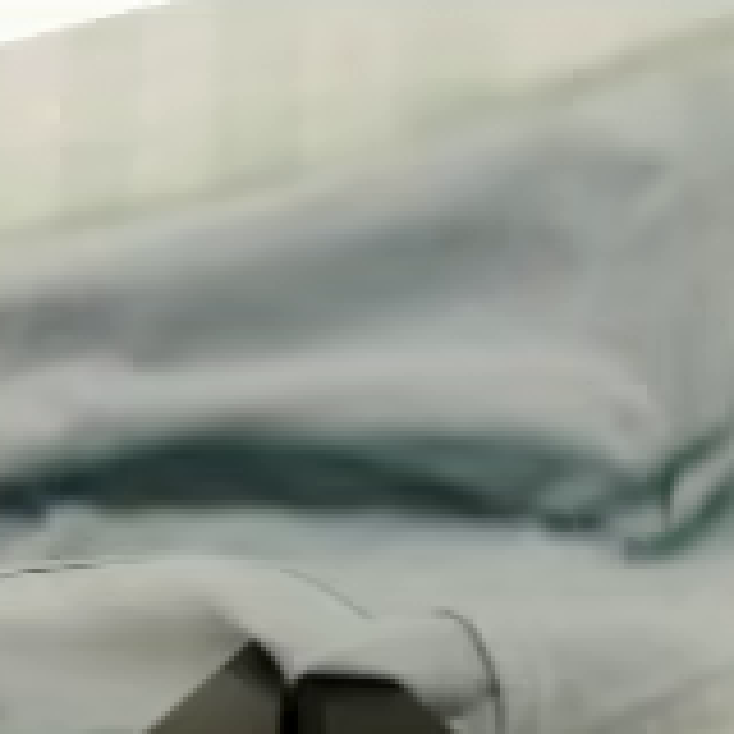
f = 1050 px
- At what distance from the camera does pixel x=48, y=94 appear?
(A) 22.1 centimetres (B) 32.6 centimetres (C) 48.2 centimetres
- (C) 48.2 centimetres
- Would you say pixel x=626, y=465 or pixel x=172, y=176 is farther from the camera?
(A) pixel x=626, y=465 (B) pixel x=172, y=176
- (B) pixel x=172, y=176
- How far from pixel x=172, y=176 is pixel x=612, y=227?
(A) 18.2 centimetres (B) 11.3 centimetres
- (A) 18.2 centimetres
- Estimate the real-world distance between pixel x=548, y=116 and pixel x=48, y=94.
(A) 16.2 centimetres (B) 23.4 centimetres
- (B) 23.4 centimetres
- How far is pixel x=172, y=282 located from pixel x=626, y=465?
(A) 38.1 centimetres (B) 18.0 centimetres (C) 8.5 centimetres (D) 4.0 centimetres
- (B) 18.0 centimetres
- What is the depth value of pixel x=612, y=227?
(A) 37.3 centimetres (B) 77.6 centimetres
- (A) 37.3 centimetres
